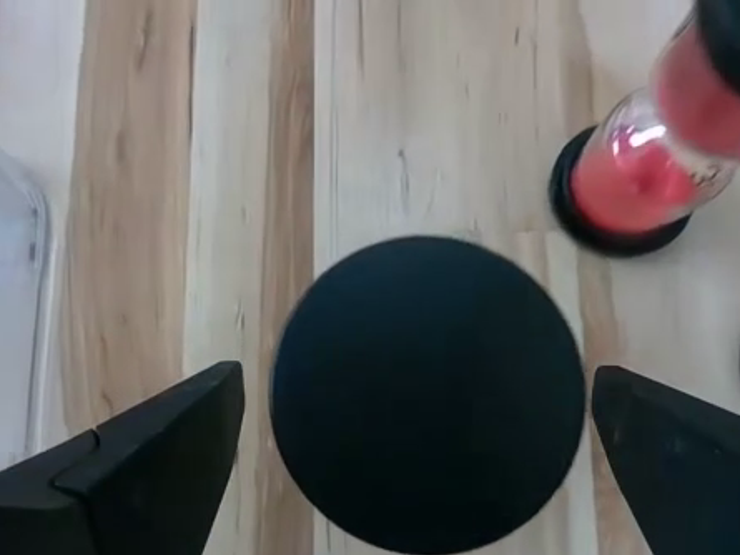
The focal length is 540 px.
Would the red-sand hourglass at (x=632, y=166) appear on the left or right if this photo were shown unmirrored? Right.
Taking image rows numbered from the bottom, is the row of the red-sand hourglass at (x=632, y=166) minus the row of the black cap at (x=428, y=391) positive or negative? Positive.
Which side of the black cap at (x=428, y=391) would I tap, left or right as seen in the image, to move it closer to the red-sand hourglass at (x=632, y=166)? Left.
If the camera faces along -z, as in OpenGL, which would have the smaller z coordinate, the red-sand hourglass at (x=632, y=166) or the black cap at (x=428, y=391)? The red-sand hourglass.
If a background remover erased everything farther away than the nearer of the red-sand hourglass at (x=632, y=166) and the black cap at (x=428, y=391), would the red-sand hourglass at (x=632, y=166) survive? No.
